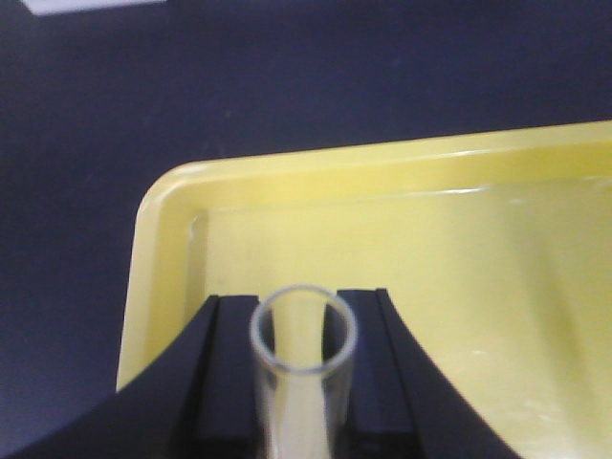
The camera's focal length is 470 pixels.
Please tell me the depth of the spot at (290, 64) as seen from the camera. Roughly is fine. 371 millimetres.
Which object, the spot at (144, 337) or the spot at (37, 281), has more distance to the camera? The spot at (37, 281).
Say which is nearer to the lens: the spot at (225, 61) or the spot at (521, 403). The spot at (521, 403).
Say the depth of the spot at (553, 199). Roughly is fine. 295 millimetres.
Estimate how far from the lens the spot at (17, 95) is. Roughly is fine. 393 millimetres.
